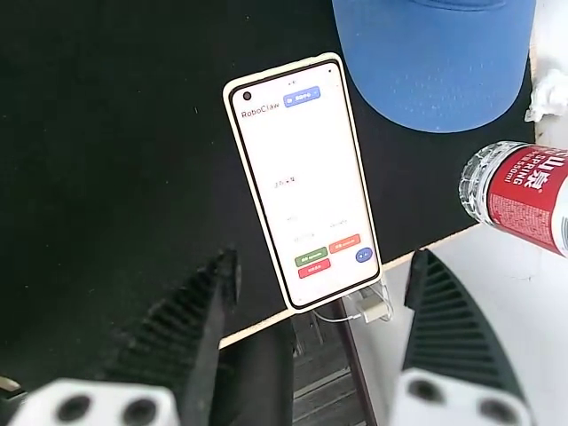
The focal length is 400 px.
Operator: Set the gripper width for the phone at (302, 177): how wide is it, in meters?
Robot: 0.078 m.
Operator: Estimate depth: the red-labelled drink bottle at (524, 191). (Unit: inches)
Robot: 10.0 in.
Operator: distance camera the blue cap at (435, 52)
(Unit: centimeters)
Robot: 23.7 cm.
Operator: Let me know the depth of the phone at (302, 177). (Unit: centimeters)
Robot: 26.3 cm.
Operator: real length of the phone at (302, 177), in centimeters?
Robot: 16.5 cm.
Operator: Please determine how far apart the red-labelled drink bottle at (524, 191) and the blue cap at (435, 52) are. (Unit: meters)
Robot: 0.103 m.
